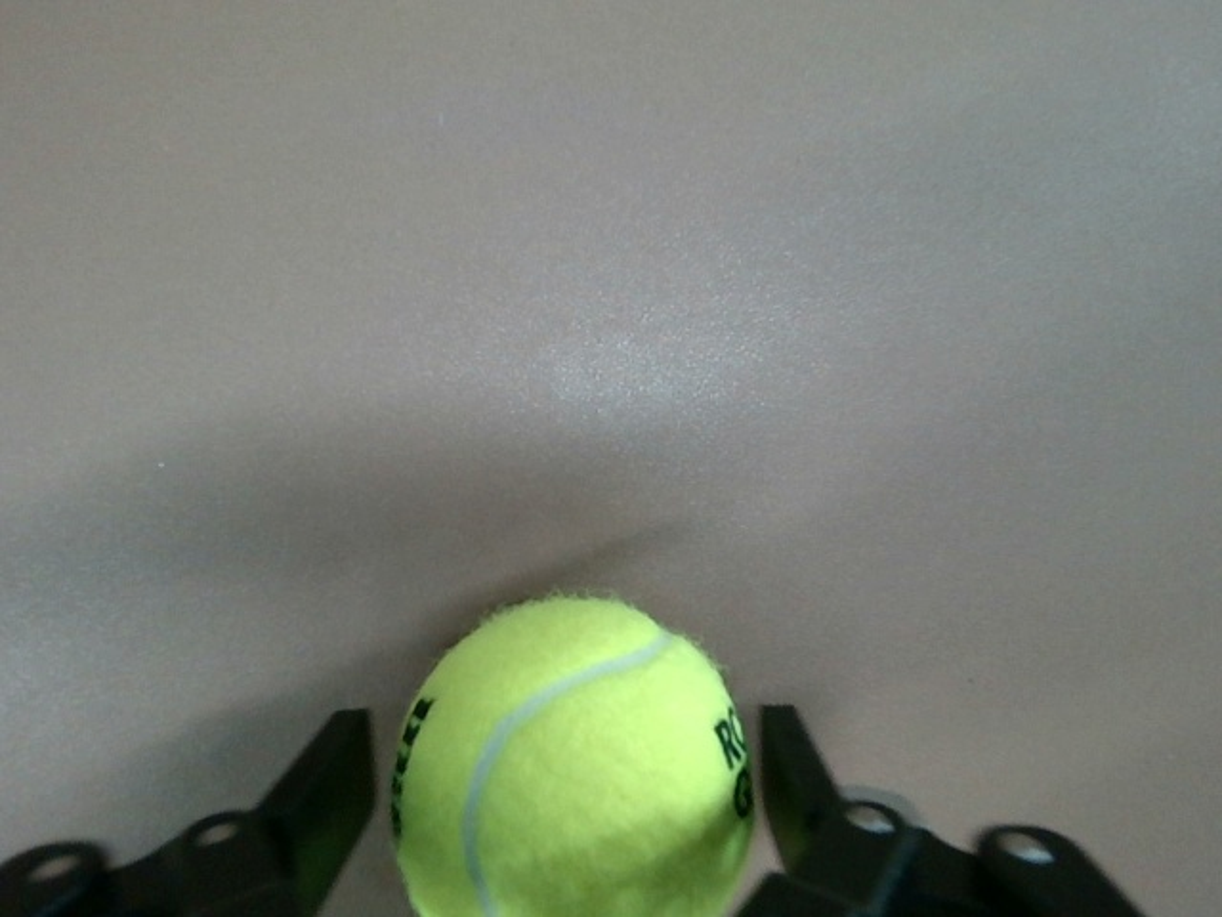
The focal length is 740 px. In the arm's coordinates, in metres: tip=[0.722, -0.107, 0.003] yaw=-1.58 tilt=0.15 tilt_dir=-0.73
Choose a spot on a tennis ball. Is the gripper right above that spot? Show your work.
Tennis ball: pixel (573, 757)
Where the gripper would land: (566, 730)
Offset right in the image ≈ -0.001 m
Offset up in the image ≈ 0.016 m, after correcting for the viewing angle (in raw pixels, the point is below the landing spot)
Image right, in the arm's axes = (cos(yaw), sin(yaw)) = (cos(-1.58), sin(-1.58)) = (-0.009, -1.000)
Image up, in the arm's axes = (-sin(yaw), cos(yaw)) = (1.000, -0.009)
Move = offset right · image right + offset up · image up = -0.001 · (-0.009, -1.000) + 0.016 · (1.000, -0.009) = (0.016, 0.001) m
Target = tip + move = (0.722, -0.107) + (0.016, 0.001) = (0.738, -0.106) m
Distance to move = √(0.016² + 0.001²) = 0.016 m
Lined up (within 0.02 m)? 0.016 < 0.02, so yes
